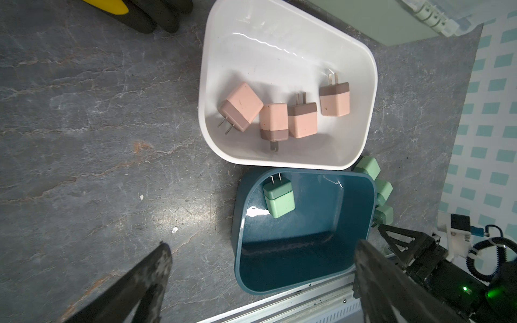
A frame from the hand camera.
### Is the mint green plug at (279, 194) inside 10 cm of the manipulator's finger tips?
no

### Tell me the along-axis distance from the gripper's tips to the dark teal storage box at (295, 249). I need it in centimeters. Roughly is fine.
16 cm

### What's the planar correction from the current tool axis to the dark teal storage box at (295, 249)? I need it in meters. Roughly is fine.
right by 0.06 m and down by 0.20 m

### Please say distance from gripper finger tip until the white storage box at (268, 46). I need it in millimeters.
250 mm

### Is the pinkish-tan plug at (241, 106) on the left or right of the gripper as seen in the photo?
left

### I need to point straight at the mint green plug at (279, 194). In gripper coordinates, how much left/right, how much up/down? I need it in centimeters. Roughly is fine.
right by 3 cm and down by 8 cm

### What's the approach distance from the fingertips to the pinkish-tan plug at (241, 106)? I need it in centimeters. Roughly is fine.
17 cm

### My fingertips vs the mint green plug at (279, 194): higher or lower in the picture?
lower

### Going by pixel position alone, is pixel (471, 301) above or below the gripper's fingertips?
below

